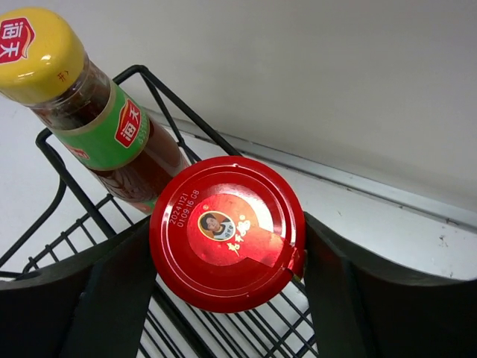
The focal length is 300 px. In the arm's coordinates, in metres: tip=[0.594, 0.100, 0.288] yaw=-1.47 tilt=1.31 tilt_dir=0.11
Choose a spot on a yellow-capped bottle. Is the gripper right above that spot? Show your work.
Yellow-capped bottle: at (48, 74)
Going straight down, the gripper lands at: (229, 219)
Error right in the image ≈ -0.052 m
Error up in the image ≈ 0.027 m
Image right, in the arm's axes = (cos(yaw), sin(yaw)) = (cos(-1.47), sin(-1.47)) = (0.101, -0.995)
Image up, in the arm's axes = (-sin(yaw), cos(yaw)) = (0.995, 0.101)
Move = error right × image right + error up × image up = -0.052 × (0.101, -0.995) + 0.027 × (0.995, 0.101) = (0.022, 0.054) m
Goal = tip + move = (0.594, 0.100) + (0.022, 0.054) = (0.616, 0.154) m
Distance to move = √(0.022² + 0.054²) = 0.058 m
Lined up (within 0.02 m)? 0.058 ≥ 0.02, so no
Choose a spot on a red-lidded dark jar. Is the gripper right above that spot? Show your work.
Red-lidded dark jar: at (227, 238)
Going straight down, the gripper lands at: (229, 219)
Error right in the image ≈ 0.002 m
Error up in the image ≈ -0.017 m
Image right, in the arm's axes = (cos(yaw), sin(yaw)) = (cos(-1.47), sin(-1.47)) = (0.101, -0.995)
Image up, in the arm's axes = (-sin(yaw), cos(yaw)) = (0.995, 0.101)
Move = error right × image right + error up × image up = 0.002 × (0.101, -0.995) + (-0.017) × (0.995, 0.101) = (-0.017, -0.004) m
Goal = tip + move = (0.594, 0.100) + (-0.017, -0.004) = (0.577, 0.096) m
Distance to move = √((-0.017)² + (-0.004)²) = 0.017 m
Lined up (within 0.02 m)? 0.017 < 0.02, so yes
